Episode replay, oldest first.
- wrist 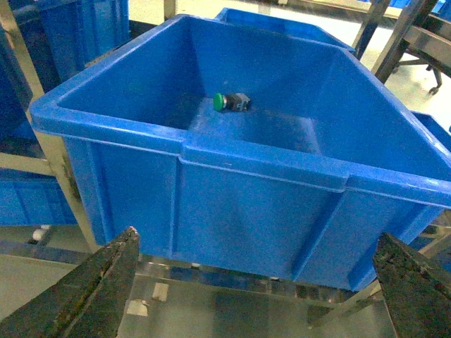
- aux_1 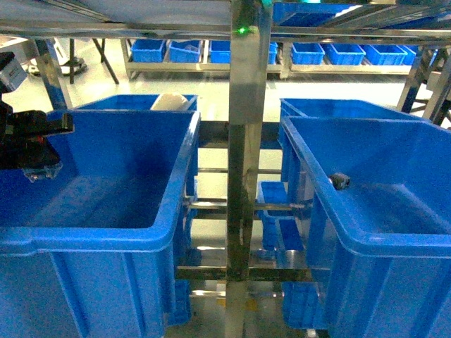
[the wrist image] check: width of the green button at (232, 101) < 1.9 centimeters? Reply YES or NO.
NO
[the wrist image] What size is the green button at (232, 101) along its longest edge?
8.1 centimeters
